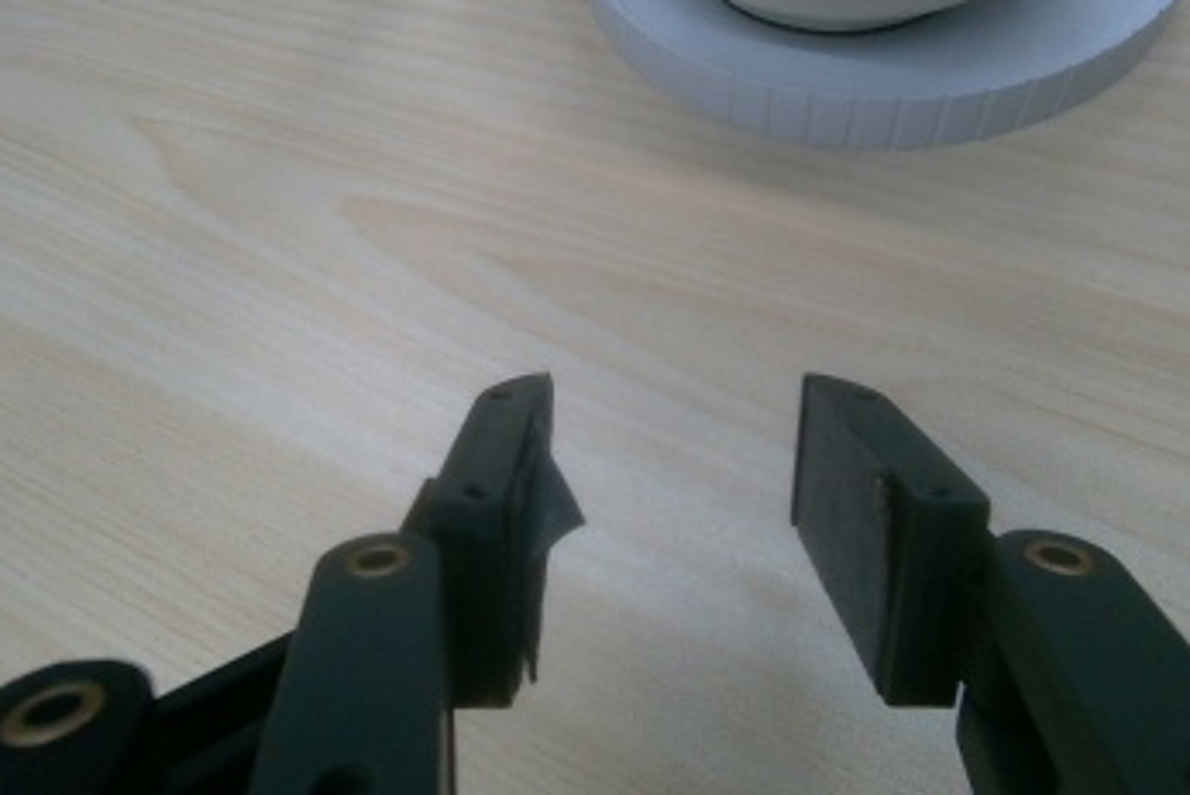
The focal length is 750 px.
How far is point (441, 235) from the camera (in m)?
0.190
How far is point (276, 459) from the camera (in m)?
0.164
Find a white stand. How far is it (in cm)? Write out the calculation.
Position in the image: (895, 87)
Edge pixels: (627, 60), (1140, 60)
Apparent size = 1140 - 627 = 513 px
True size ≈ 13.0 cm
Depth = focal length × true size / apparent size = 750 × 13.0 / 513 = 19.0 cm
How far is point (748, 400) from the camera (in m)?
0.158
